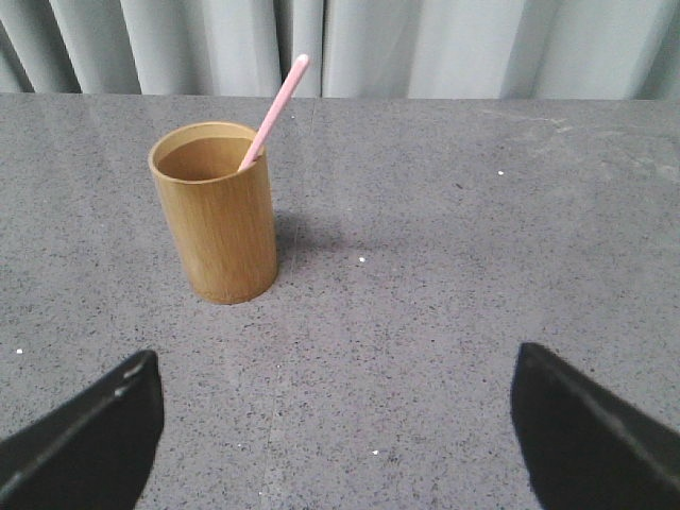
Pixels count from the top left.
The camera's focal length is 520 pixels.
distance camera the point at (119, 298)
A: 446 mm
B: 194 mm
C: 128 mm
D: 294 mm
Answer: A
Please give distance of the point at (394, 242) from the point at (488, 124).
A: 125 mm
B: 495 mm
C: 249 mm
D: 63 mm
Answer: C
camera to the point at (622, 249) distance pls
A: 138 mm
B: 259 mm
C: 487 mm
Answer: C
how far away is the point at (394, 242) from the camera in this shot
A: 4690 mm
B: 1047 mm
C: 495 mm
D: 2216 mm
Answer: C
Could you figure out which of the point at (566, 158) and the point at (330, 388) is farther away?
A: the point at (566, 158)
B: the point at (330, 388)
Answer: A
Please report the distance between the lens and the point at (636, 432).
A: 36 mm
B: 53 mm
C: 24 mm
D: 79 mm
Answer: D
